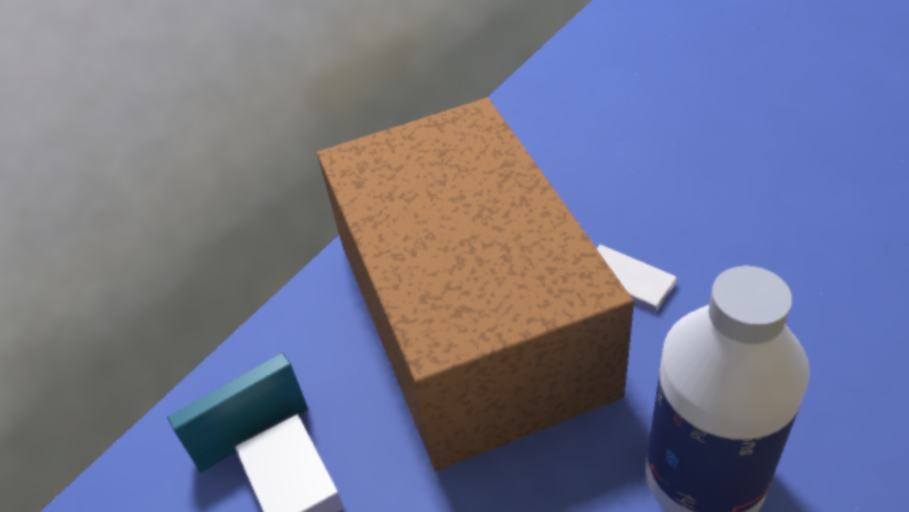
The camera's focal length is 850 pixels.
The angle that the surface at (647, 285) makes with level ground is 0 deg.
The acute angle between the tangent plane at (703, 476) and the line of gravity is 0 deg.
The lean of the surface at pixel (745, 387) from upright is 31 deg.
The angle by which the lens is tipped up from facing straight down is 43 deg.
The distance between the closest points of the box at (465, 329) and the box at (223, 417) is 5 centimetres.
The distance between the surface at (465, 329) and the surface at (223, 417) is 15 centimetres.
